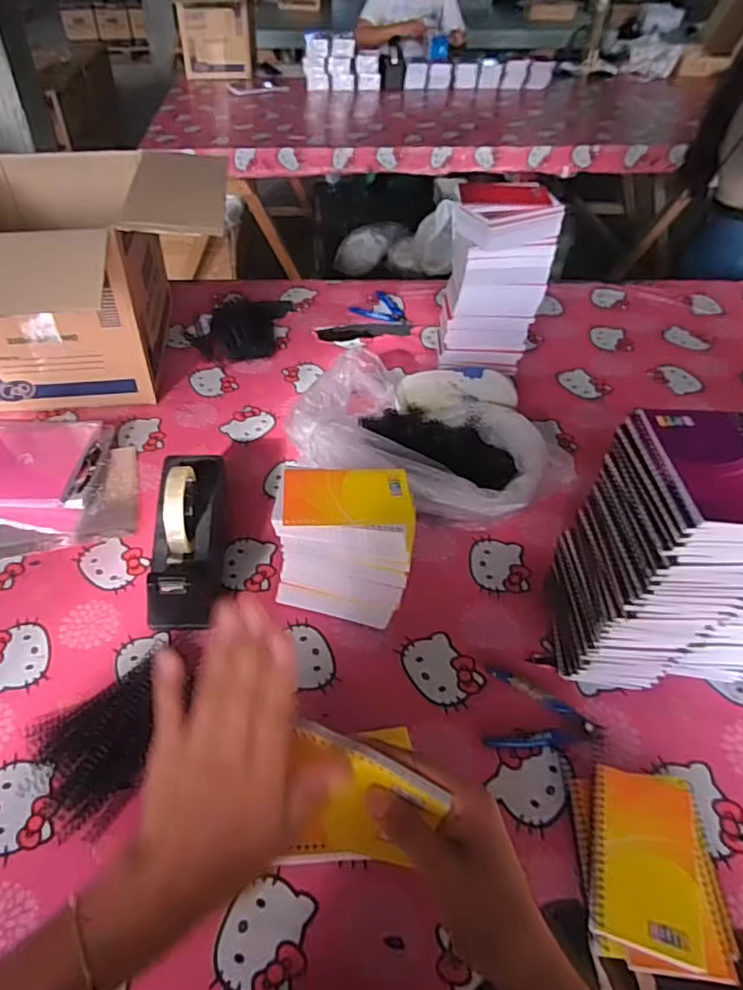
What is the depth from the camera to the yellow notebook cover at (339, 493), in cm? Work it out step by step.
Edges: (280, 496), (412, 498)
Real span across the line of sight ~ 13.4 cm
Span in pixels = sqrt((412 - 280)**2 + (498 - 496)**2) = 132 px
Focal length ~ 590 px
Distance from the camera = focal length * real span / span in pixels = 590 * 13.4 / 132 = 59.9 cm
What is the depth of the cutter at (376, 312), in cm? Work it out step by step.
Edges: (348, 310), (406, 315)
Real span across the line of sight ~ 11.3 cm
Span in pixels = sqrt((406 - 348)**2 + (315 - 310)**2) = 58 px
Distance from the camera = focal length * real span / span in pixels = 590 * 11.3 / 58 = 114.9 cm
